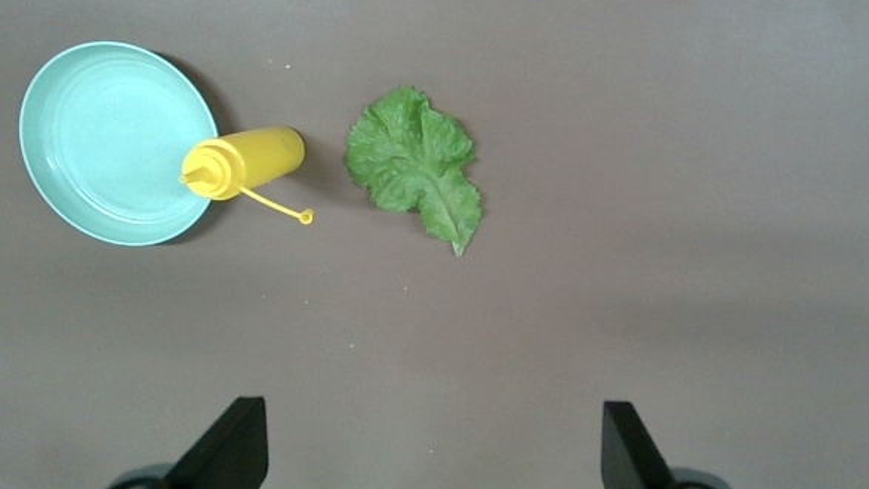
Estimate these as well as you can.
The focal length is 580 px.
Suppose the yellow squeeze bottle at [225, 166] is to be moved into the green lettuce leaf's column of the photo. Is the needed shift toward the left?
no
If tape were laid horizontally from the left edge of the picture, which would it reach using less tape, the yellow squeeze bottle at [225, 166] or the green lettuce leaf?
the yellow squeeze bottle
